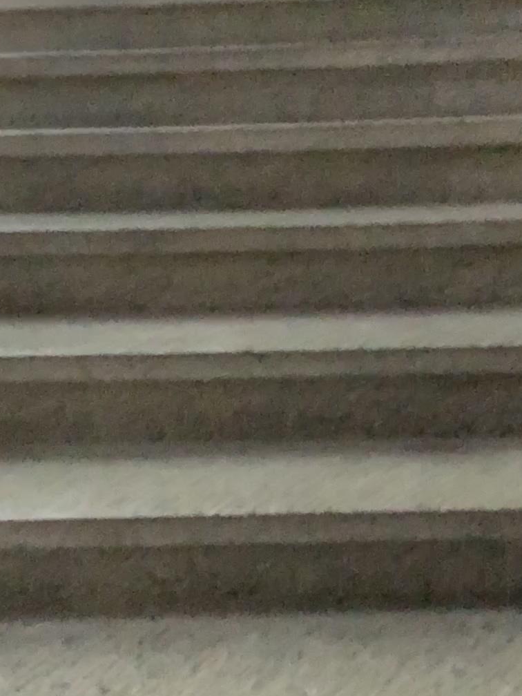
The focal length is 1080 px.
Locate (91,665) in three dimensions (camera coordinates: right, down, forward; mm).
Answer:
(-218, 407, 1365)

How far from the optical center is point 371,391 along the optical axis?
1719 mm

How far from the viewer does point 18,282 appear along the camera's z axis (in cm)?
203

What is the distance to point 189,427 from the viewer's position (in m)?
1.75

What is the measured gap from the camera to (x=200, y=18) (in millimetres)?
2801

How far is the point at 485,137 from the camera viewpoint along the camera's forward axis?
2.18 m

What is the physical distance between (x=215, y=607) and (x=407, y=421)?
0.45 metres

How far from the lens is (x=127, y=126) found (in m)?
2.46

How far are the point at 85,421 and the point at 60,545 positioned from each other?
0.35 m

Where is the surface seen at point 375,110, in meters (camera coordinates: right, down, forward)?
(0.25, -0.51, 2.40)

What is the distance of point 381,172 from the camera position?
2227 millimetres

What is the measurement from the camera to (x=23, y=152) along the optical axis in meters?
2.36

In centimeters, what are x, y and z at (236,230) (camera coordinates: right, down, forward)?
(-4, -21, 202)

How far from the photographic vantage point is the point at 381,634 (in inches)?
55.4
